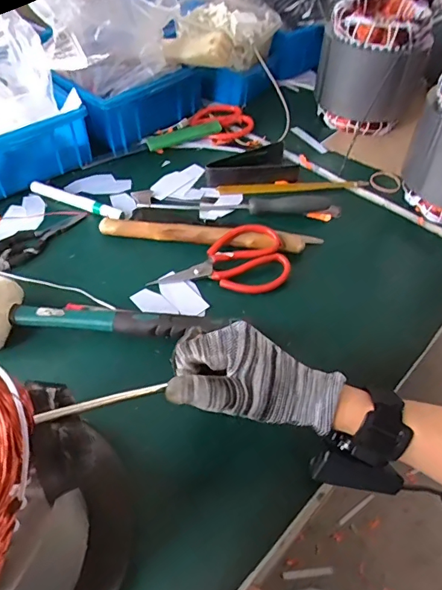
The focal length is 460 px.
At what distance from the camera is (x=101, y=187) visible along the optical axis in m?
0.631

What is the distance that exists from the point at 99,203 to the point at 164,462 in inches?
13.79

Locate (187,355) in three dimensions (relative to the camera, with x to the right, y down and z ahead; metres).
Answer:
(-0.025, 0.045, 0.342)

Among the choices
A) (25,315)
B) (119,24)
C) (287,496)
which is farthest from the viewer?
(119,24)

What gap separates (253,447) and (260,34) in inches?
24.28

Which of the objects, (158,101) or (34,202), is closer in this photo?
(34,202)

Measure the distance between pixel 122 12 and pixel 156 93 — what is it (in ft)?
0.361

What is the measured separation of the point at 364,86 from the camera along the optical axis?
0.671 metres

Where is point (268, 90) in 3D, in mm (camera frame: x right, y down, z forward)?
(75, -323, 716)

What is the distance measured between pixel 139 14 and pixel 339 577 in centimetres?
110.9

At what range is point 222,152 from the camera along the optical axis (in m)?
0.688

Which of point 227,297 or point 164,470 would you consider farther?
point 227,297

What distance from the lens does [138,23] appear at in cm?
59.7

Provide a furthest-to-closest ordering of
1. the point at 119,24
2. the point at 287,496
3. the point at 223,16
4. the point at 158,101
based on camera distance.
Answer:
the point at 223,16, the point at 158,101, the point at 119,24, the point at 287,496

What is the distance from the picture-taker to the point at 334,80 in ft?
2.275

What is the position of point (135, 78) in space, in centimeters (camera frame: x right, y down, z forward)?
(-12.1, -30.8, 64.9)

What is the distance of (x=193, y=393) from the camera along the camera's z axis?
12.49 inches

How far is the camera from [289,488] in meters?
0.391

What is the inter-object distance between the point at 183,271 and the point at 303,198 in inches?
7.72

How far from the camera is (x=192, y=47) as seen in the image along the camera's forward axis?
651mm

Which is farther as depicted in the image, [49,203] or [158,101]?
[158,101]

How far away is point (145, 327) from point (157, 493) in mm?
151

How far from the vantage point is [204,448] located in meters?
0.411
